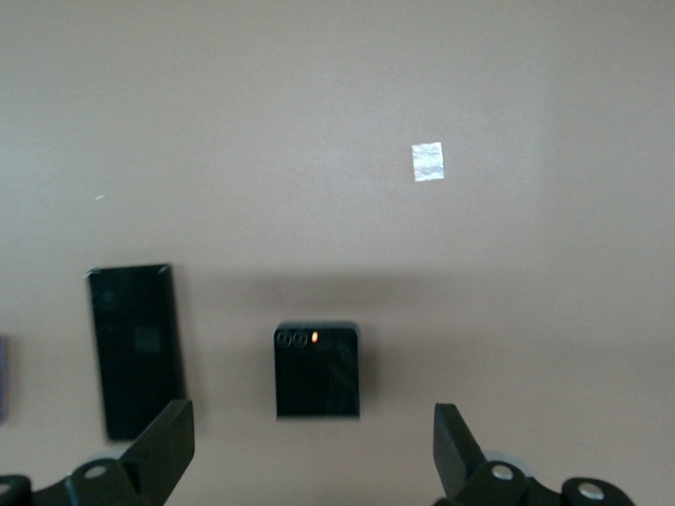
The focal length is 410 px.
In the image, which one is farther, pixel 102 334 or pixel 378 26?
pixel 102 334

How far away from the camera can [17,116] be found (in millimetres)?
343

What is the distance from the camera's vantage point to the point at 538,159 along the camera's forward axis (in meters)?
0.331

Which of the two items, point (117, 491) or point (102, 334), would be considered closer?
point (117, 491)

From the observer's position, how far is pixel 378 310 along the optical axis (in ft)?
1.146

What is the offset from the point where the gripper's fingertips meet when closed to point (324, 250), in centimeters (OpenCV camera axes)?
(-0.4, -6.8, 18.2)

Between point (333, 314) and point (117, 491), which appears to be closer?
point (117, 491)

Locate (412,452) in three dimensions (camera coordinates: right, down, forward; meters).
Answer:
(0.064, 0.173, 0.360)

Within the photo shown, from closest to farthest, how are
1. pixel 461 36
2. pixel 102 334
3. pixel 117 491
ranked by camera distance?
pixel 117 491 < pixel 461 36 < pixel 102 334

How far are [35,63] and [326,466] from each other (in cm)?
42.5

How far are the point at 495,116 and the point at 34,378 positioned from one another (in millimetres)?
464

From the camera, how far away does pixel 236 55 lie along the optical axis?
331 mm

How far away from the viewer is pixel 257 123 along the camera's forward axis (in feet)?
1.105

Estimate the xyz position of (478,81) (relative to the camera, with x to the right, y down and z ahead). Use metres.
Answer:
(0.110, -0.141, 0.326)

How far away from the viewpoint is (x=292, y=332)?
13.34 inches

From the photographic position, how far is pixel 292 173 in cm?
34.0

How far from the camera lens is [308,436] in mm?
363

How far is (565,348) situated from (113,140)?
1.387 ft

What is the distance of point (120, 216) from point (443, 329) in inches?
11.56

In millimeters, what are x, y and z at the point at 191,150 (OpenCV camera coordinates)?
(-125, -90, 341)

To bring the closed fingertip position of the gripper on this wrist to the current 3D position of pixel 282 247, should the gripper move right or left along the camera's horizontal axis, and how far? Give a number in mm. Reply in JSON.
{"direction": "left", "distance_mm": 39}

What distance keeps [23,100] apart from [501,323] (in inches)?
17.52

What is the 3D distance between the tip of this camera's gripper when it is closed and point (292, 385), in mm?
185

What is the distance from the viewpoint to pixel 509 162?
332mm

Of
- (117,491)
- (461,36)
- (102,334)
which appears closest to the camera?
(117,491)

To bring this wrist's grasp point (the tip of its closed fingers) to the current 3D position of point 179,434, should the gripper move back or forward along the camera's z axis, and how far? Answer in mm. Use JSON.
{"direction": "back", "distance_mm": 26}

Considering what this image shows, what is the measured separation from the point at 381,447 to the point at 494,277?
0.179 metres
